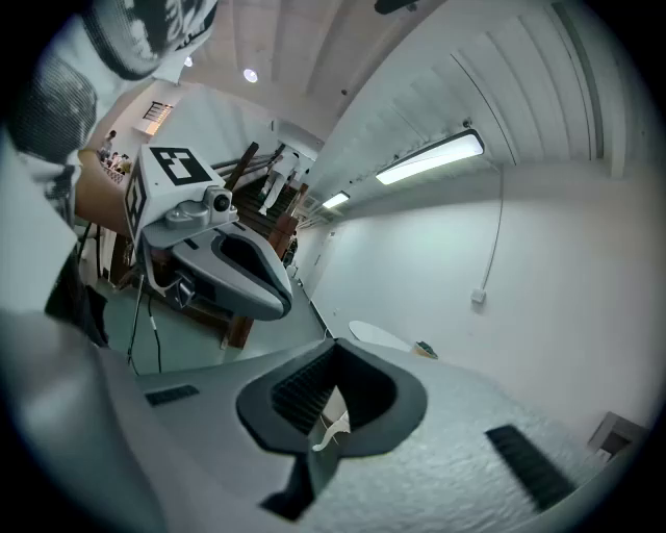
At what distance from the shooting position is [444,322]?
1.056 m

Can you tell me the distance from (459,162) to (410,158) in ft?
2.149

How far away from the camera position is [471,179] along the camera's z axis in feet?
4.072

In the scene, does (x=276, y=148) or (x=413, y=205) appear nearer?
(x=413, y=205)

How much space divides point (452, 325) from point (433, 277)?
477 mm

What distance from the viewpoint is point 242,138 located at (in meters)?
2.310

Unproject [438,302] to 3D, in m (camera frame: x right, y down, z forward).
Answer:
(0.891, 0.336, 1.180)

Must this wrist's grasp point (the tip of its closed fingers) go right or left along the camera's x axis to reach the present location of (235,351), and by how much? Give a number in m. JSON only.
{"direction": "left", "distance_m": 0.934}

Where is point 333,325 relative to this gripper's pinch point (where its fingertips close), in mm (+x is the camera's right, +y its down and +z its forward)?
(-8, 960, 2350)

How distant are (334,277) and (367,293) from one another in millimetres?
1197

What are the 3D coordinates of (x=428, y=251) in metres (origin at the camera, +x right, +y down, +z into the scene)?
(0.979, -0.123, 1.496)

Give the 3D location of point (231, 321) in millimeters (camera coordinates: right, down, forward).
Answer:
(-977, 551, 1288)

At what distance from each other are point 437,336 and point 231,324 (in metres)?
1.806

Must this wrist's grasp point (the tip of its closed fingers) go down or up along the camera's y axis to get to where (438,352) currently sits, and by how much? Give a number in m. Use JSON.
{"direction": "down", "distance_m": 0.635}

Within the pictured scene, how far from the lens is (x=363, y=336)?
1.003 metres

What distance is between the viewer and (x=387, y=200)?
2638 millimetres

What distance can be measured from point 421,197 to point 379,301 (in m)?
1.502

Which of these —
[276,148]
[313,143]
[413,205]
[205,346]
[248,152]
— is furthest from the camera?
[276,148]

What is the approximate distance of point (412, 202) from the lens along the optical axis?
6.611 ft

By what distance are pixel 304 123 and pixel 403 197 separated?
3.251 meters

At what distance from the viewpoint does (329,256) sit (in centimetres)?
394.6

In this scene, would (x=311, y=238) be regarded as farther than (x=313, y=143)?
Yes

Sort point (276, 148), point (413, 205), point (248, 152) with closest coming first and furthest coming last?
point (413, 205)
point (248, 152)
point (276, 148)

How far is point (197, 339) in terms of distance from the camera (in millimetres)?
1072

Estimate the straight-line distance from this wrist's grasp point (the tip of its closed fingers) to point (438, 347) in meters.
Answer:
1.356

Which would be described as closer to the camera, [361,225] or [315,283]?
[361,225]

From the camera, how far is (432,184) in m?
1.773
